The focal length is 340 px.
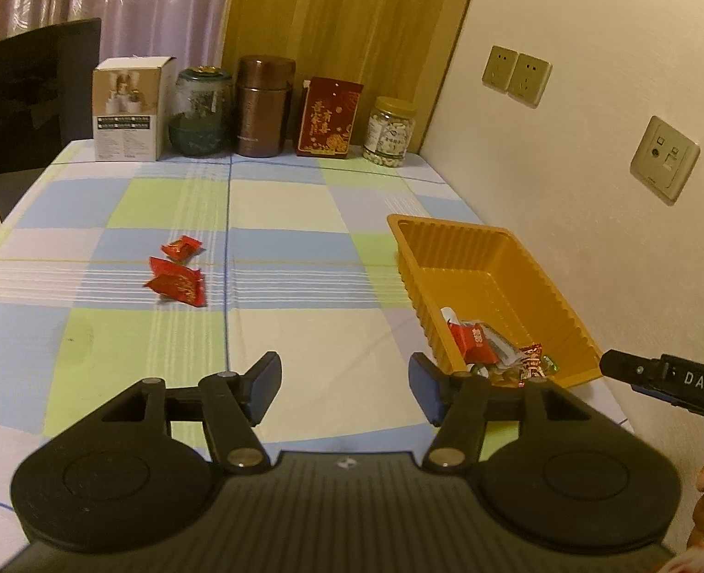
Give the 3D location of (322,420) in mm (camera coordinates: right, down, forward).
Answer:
(-25, 114, 279)

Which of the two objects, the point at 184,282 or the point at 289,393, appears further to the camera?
the point at 184,282

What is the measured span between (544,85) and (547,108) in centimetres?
4.4

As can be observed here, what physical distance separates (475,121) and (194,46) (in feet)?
3.934

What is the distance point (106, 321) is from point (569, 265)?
0.608 metres

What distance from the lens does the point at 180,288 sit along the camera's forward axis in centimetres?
32.3

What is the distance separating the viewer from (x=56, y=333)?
25.1cm

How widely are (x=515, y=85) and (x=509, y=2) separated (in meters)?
0.207

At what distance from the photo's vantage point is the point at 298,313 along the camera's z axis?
36.2cm

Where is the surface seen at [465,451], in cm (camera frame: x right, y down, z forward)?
(2.4, 3.5, 6.3)

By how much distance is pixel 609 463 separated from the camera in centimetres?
4.8

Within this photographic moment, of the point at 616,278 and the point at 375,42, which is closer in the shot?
the point at 616,278

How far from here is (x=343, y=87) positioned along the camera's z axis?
576 millimetres

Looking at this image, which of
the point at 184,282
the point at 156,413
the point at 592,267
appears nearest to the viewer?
the point at 156,413

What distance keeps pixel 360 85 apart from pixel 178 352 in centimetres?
56.1

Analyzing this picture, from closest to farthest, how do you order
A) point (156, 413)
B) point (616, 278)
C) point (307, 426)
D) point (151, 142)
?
point (156, 413) < point (307, 426) < point (616, 278) < point (151, 142)

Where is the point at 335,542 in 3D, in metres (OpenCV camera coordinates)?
(-0.002, 0.039, 0.041)

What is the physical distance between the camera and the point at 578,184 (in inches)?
16.56

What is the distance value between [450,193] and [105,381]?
0.684m

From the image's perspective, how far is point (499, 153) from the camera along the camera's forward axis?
576 mm

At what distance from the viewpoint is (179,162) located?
547mm

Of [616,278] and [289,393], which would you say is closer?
[289,393]

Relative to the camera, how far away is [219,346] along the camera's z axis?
1.012 feet
